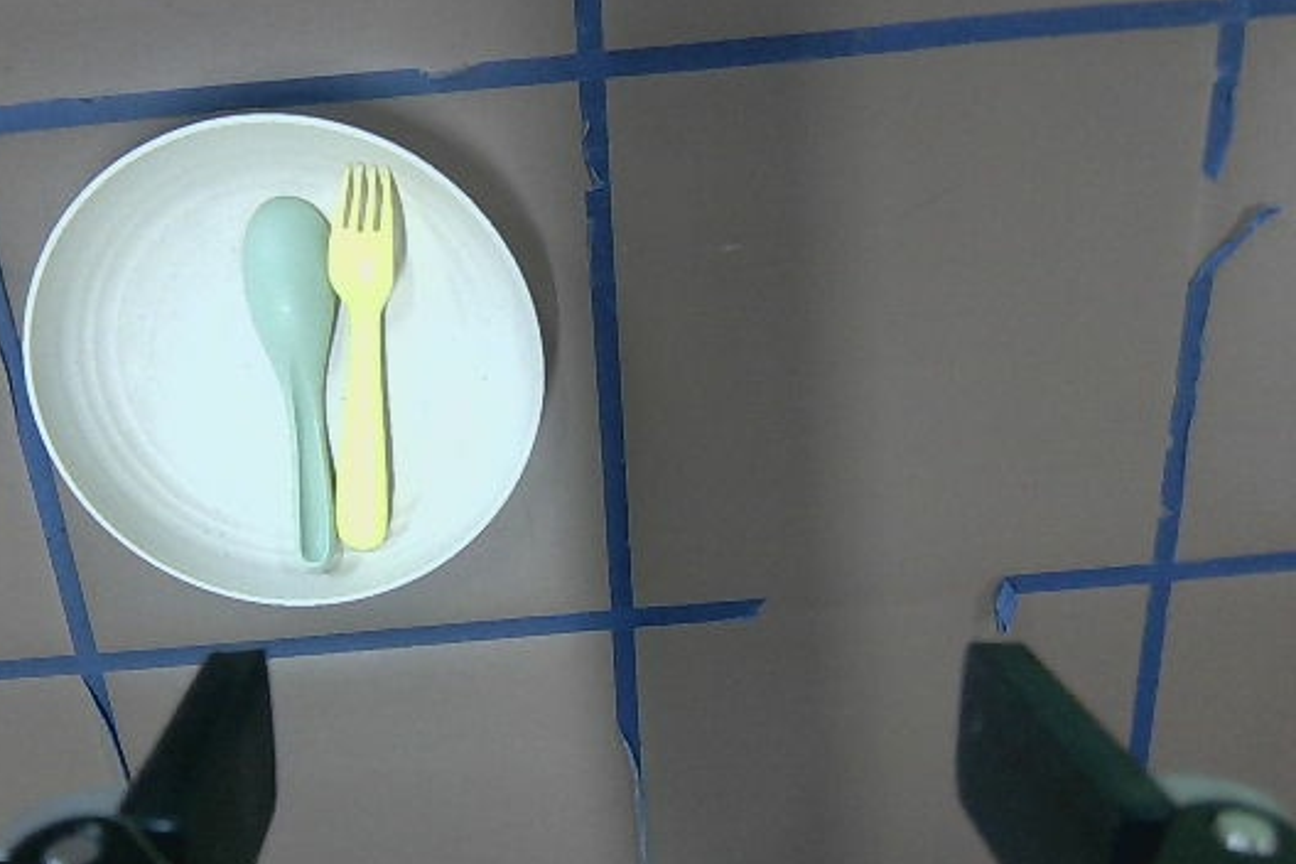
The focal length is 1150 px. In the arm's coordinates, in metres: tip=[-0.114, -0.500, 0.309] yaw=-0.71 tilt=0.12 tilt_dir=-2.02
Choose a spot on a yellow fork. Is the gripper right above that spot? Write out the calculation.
Yellow fork: at (359, 263)
Where the gripper would land: (551, 249)
Gap right in the picture ≈ -0.072 m
Gap up in the picture ≈ 0.001 m
Picture right, in the arm's axes = (cos(yaw), sin(yaw)) = (cos(-0.71), sin(-0.71)) = (0.758, -0.652)
Picture up, in the arm's axes = (-sin(yaw), cos(yaw)) = (0.652, 0.758)
Move = gap right * picture right + gap up * picture up = -0.072 * (0.758, -0.652) + 0.001 * (0.652, 0.758) = (-0.054, 0.048) m
Target = tip + move = (-0.114, -0.500) + (-0.054, 0.048) = (-0.168, -0.452) m
Distance to move = sqrt((-0.054)^2 + 0.048^2) = 0.072 m
Lined up (within 0.02 m)? 0.072 >= 0.02, so no
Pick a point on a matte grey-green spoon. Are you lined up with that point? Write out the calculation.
Matte grey-green spoon: at (290, 290)
Where the gripper would land: (551, 249)
Gap right in the picture ≈ -0.099 m
Gap up in the picture ≈ -0.010 m
Picture right, in the arm's axes = (cos(yaw), sin(yaw)) = (cos(-0.71), sin(-0.71)) = (0.758, -0.652)
Picture up, in the arm's axes = (-sin(yaw), cos(yaw)) = (0.652, 0.758)
Move = gap right * picture right + gap up * picture up = -0.099 * (0.758, -0.652) + (-0.010) * (0.652, 0.758) = (-0.082, 0.057) m
Target = tip + move = (-0.114, -0.500) + (-0.082, 0.057) = (-0.196, -0.443) m
Distance to move = sqrt((-0.082)^2 + 0.057^2) = 0.100 m
Lined up (within 0.02 m)? 0.100 >= 0.02, so no
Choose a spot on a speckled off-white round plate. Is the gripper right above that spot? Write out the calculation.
Speckled off-white round plate: at (158, 411)
Where the gripper would land: (551, 249)
Gap right in the picture ≈ -0.161 m
Gap up in the picture ≈ -0.062 m
Picture right, in the arm's axes = (cos(yaw), sin(yaw)) = (cos(-0.71), sin(-0.71)) = (0.758, -0.652)
Picture up, in the arm's axes = (-sin(yaw), cos(yaw)) = (0.652, 0.758)
Move = gap right * picture right + gap up * picture up = -0.161 * (0.758, -0.652) + (-0.062) * (0.652, 0.758) = (-0.162, 0.058) m
Target = tip + move = (-0.114, -0.500) + (-0.162, 0.058) = (-0.276, -0.442) m
Distance to move = sqrt((-0.162)^2 + 0.058^2) = 0.172 m
Lined up (within 0.02 m)? 0.172 >= 0.02, so no
